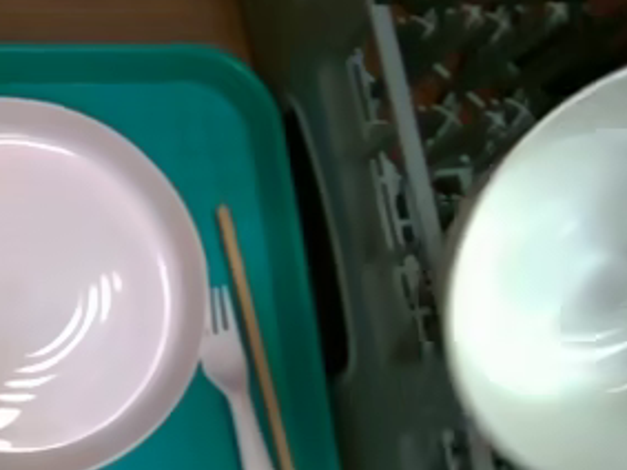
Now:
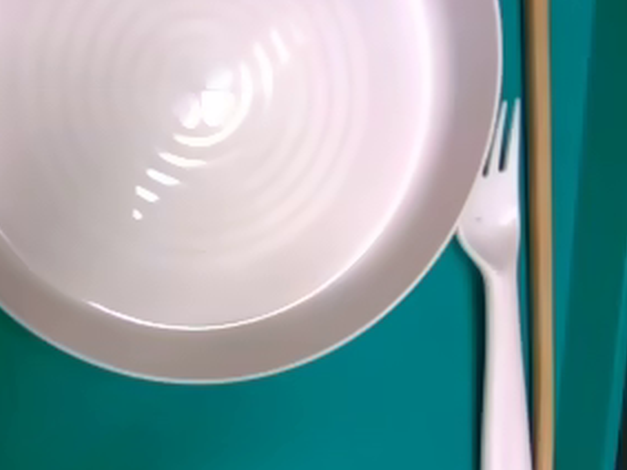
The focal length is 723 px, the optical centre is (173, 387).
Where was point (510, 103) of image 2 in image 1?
[220, 288]
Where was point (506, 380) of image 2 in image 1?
[258, 468]
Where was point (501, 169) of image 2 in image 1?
[225, 329]
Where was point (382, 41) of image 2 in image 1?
[134, 259]
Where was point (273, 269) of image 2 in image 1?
[82, 406]
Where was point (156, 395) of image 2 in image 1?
out of view
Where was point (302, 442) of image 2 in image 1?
out of view
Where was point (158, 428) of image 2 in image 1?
out of view
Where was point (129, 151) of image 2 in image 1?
out of view
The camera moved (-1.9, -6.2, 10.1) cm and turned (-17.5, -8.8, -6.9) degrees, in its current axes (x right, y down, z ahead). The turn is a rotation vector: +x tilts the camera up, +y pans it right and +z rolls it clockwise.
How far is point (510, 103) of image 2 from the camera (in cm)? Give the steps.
Same point in image 1: (220, 288)
Lens distortion: small
With the camera's turn undone = (220, 288) rotated by (17.5, 8.8, 6.9) degrees = (372, 54)
Parallax in x = 372 − 510 = -138 px
Pixels from centre = 372 − 173 = 199 px
Depth = (focal length × move right − pixels from centre × move ahead) / parallax = (723 × (-1.9) − 199 × 10.1) / (-138) = (-1373.7 − 2009.9) / (-138) = -3383.6 / (-138) = 24.5 cm
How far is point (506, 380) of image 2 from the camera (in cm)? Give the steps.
Same point in image 1: (258, 468)
Lens distortion: small
With the camera's turn undone = (258, 468) rotated by (17.5, 8.8, 6.9) degrees = (378, 261)
Parallax in x = 378 − 506 = -128 px
Pixels from centre = 378 − 173 = 205 px
Depth = (focal length × move right − pixels from centre × move ahead) / parallax = (723 × (-1.9) − 205 × 10.1) / (-128) = (-1373.7 − 2070.5) / (-128) = -3444.2 / (-128) = 26.9 cm
